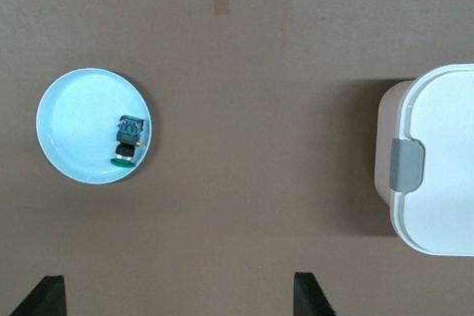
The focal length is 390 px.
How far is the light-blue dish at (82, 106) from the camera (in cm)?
62.3
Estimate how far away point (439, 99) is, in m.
0.444
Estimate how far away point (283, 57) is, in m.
0.590
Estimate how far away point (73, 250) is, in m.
0.658
